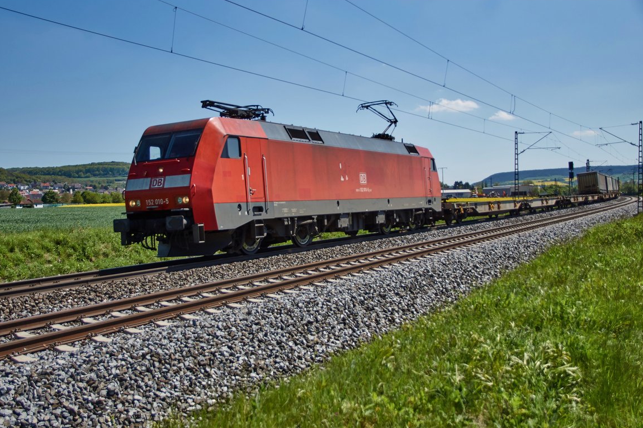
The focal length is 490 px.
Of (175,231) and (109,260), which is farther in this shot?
(109,260)

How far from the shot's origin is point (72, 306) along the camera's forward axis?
8244 millimetres

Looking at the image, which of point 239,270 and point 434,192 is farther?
point 434,192

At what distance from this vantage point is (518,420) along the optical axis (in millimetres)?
4433

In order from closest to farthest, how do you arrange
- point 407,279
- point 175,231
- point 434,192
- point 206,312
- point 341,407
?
point 341,407 < point 206,312 < point 407,279 < point 175,231 < point 434,192

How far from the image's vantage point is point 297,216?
14689 mm

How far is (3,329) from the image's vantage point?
652cm

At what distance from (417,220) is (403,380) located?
17946 millimetres

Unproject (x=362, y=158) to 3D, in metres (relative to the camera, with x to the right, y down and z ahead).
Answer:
(1.47, -2.03, 17.85)

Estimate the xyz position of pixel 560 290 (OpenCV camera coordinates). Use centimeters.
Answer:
(430, 138, 890)

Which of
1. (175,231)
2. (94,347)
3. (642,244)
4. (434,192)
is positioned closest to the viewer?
(94,347)

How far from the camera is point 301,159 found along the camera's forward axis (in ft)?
49.0

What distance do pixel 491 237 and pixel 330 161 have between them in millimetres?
6419

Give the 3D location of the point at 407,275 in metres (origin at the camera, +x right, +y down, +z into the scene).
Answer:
(1.76, 1.25, 10.06)

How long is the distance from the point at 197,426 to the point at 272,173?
1000cm

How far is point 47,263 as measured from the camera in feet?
51.2

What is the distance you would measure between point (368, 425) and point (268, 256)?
904 cm

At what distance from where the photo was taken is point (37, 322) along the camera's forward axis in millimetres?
6879

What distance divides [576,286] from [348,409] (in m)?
6.75

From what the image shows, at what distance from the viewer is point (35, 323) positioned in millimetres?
6847

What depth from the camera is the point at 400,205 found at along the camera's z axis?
20.3m

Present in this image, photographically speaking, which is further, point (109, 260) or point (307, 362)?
point (109, 260)

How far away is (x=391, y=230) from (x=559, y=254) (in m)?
9.56
